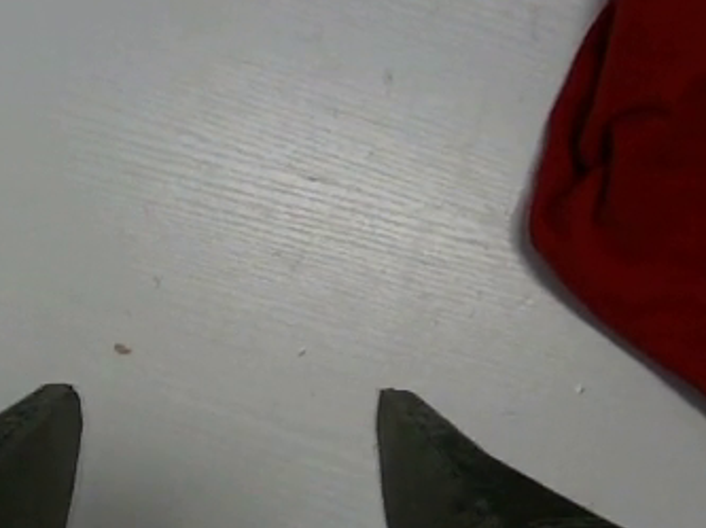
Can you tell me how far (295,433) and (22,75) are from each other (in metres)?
0.180

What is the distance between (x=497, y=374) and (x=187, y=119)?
161 millimetres

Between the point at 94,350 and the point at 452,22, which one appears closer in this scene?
the point at 94,350

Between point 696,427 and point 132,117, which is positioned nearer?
point 132,117

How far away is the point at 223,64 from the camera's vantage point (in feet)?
1.103

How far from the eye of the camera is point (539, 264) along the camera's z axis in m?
0.349

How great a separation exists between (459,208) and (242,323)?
0.099m

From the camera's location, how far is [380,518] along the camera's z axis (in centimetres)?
33.0

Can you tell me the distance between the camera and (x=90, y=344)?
0.319 m

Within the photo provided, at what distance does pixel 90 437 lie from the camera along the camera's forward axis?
316mm

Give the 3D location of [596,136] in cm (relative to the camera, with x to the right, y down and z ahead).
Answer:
(9.3, -4.9, 33.8)

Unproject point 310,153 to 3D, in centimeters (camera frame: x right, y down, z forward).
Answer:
(-1.8, -4.4, 33.8)

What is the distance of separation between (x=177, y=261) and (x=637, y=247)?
0.182m

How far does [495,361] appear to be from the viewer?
1.124ft

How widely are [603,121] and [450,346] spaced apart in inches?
4.11

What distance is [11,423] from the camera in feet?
0.383

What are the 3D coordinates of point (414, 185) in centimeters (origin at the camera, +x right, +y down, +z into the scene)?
(2.4, -3.1, 34.3)

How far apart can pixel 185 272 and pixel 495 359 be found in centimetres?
12.9

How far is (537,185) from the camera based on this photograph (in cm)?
34.2

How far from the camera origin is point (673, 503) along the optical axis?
349 mm
